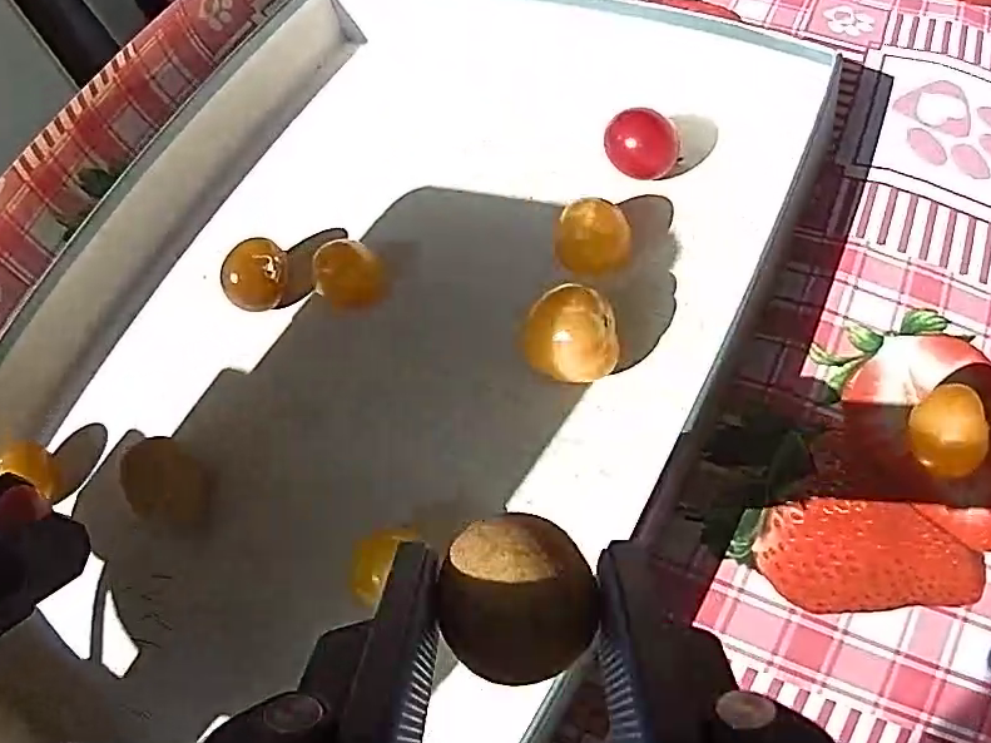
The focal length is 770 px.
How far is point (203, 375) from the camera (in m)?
0.23
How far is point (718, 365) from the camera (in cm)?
15.8
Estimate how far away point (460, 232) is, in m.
0.23
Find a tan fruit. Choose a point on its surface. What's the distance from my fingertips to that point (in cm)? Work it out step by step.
Where the fingertips would meet: pixel (519, 586), depth: about 12.9 cm
Tan fruit: pixel (515, 600), depth: about 10.5 cm
Forward = object depth - fingertip depth = 10.5 - 12.9 = -2.4 cm
Right of the fingertips: about -0.1 cm
Down from the fingertips: about -0.5 cm
Total distance = sqrt(forward^2 + right^2 + down^2) = sqrt((-2.4)^2 + (-0.1)^2 + (-0.5)^2) = 2.5 cm
